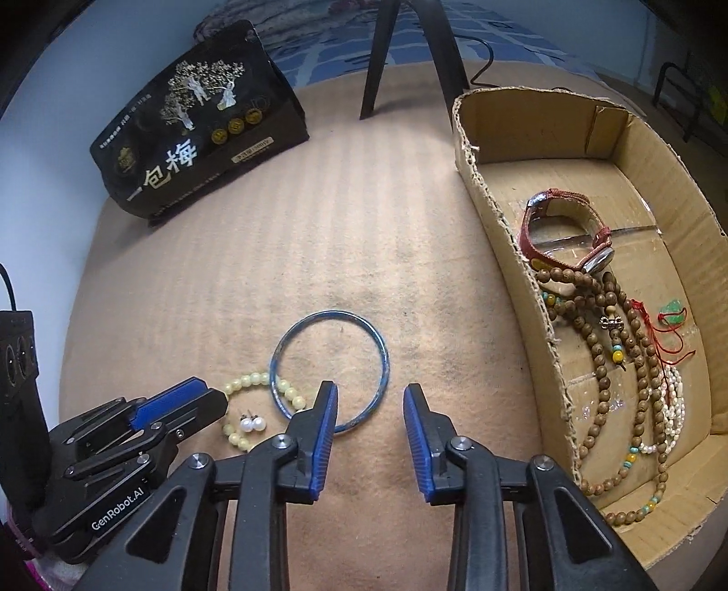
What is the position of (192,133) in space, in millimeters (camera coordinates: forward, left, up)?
(194, 173, 182)

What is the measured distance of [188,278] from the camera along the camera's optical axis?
0.706ft

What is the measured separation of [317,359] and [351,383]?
0.083 ft

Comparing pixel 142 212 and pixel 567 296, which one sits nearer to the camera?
pixel 567 296

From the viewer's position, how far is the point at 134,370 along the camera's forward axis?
20.1 centimetres

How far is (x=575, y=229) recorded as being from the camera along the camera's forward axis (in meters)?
0.14

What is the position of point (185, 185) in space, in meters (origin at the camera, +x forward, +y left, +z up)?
(0.233, 0.197, 0.142)

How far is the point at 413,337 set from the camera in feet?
0.49

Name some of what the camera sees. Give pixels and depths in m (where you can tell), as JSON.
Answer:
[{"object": "bracelet", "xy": [255, 378]}, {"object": "bangle", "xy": [331, 313]}, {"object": "red-strapped watch", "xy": [564, 227], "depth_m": 0.137}, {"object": "black snack bag", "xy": [196, 122], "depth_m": 0.187}, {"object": "cardboard box", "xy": [500, 218], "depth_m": 0.093}]

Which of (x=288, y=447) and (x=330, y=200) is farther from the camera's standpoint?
(x=330, y=200)

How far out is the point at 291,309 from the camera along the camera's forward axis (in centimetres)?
17.5

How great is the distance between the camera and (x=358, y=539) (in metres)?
0.12

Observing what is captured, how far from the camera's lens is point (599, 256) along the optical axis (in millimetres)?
105

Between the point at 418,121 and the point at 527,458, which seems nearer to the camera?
the point at 527,458

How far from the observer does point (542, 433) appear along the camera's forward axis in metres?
0.11

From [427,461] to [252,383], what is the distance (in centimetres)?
12.8

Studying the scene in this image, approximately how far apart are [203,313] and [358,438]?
153 mm

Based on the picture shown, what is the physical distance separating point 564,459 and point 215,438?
0.20m
